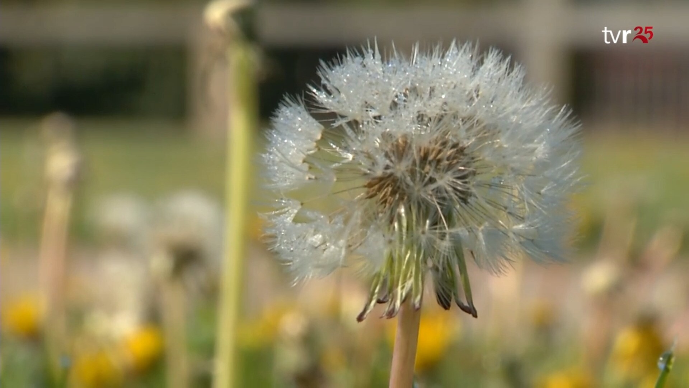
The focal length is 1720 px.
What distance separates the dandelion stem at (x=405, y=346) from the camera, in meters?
In this image, the depth of the dandelion stem at (x=405, y=346) is roughly 0.232 metres.

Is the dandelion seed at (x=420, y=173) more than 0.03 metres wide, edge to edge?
yes

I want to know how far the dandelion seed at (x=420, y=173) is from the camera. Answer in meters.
From the lens, the dandelion seed at (x=420, y=173) is about 0.240 metres away.

